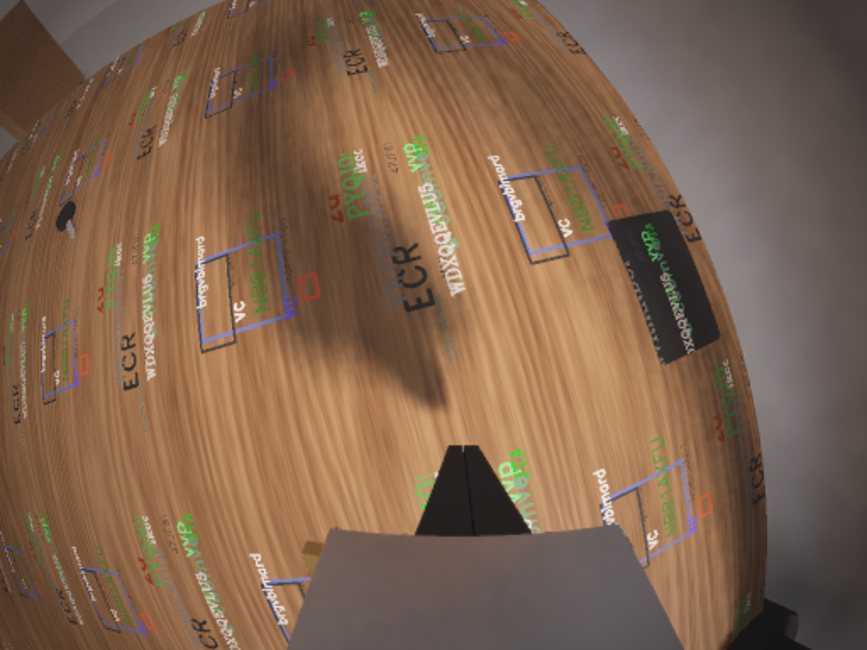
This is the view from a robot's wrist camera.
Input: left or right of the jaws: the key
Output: left
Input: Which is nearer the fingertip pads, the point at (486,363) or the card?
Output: the point at (486,363)
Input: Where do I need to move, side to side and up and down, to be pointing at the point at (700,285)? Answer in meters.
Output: right by 0.15 metres, then up by 0.06 metres
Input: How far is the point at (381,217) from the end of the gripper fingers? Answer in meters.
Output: 0.12 metres
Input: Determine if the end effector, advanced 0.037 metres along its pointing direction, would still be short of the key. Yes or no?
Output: yes
